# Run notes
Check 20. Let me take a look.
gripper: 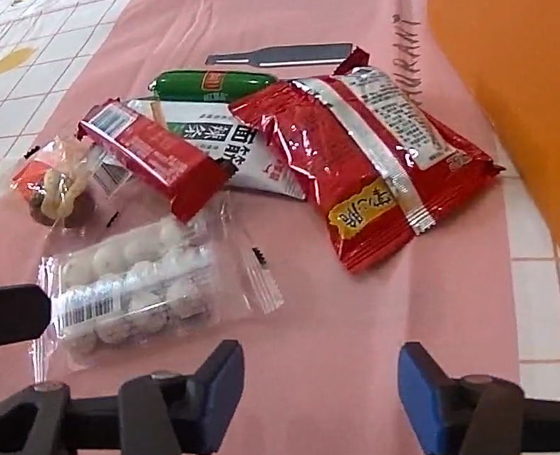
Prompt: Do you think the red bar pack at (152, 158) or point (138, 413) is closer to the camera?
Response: It looks like point (138, 413) is nearer.

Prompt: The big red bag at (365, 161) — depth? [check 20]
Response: Close to 0.232 meters.

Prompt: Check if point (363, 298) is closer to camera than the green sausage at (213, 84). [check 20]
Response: Yes.

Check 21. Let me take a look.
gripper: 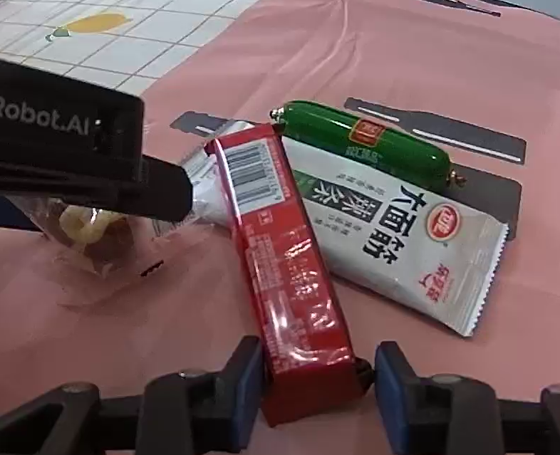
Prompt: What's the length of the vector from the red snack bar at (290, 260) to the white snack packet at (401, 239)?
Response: Straight line: 0.056 meters.

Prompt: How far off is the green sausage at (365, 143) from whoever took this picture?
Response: I'd estimate 0.225 meters.

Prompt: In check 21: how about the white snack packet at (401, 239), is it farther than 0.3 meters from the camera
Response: No.

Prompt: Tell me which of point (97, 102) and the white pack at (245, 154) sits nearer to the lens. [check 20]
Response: Pretty sure it's the white pack at (245, 154).

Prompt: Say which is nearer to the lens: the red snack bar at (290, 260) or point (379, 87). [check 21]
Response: The red snack bar at (290, 260) is the nearer one.

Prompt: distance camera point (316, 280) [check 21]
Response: Maybe 0.149 meters.

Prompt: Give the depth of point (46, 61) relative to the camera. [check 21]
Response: Looks like 0.333 meters.

